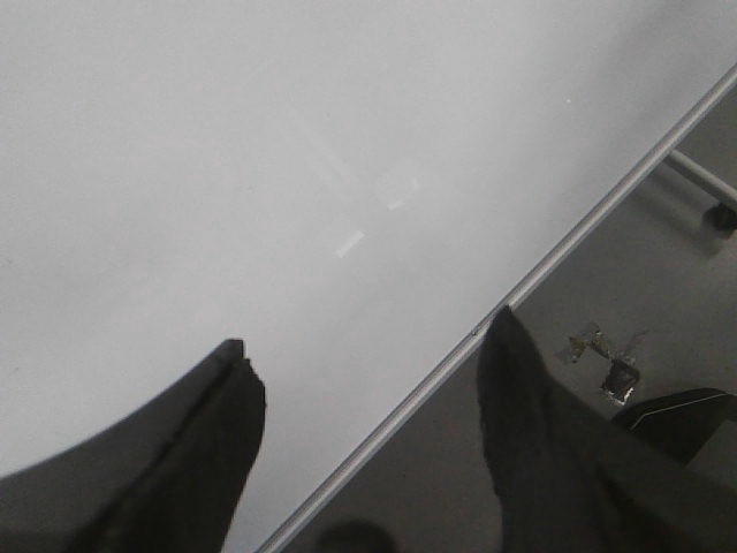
1. How far is pixel 375,158 from me, looking through this camera?
Around 332mm.
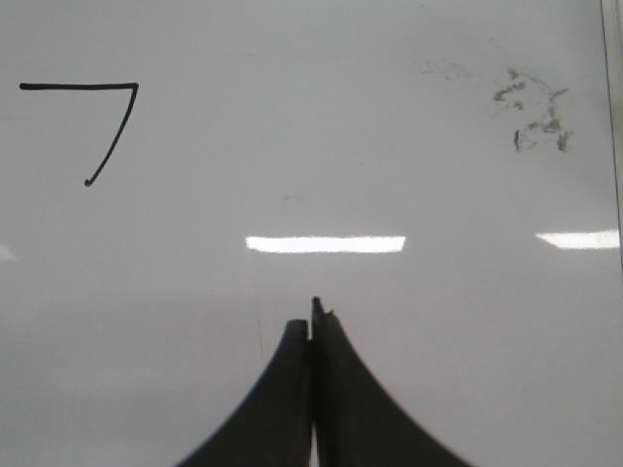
2. How far is pixel 57,304 from me, looking through this camera?
Around 315mm.
